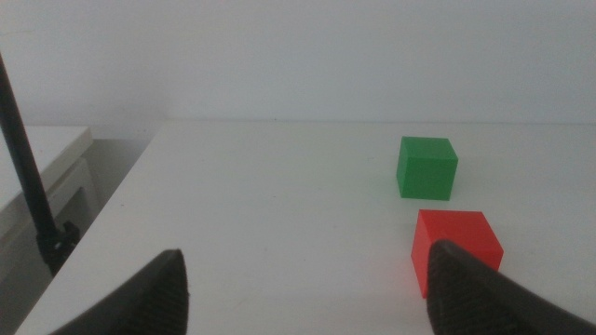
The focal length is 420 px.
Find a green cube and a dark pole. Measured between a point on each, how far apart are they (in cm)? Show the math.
Green cube: at (427, 167), depth ~ 44.3 cm
Dark pole: at (27, 167), depth ~ 42.5 cm
Gap in the image plane ~ 40.8 cm
Depth gap = 44.3 - 42.5 = 1.8 cm
Distance = sqrt(gap in the image plane**2 + depth gap**2) = sqrt(40.8**2 + 1.8**2) = 40.8 cm
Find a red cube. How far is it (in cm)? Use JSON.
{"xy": [460, 226], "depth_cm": 32.4}
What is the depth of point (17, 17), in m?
0.573
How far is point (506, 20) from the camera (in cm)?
58.0
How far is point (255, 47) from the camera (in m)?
0.589
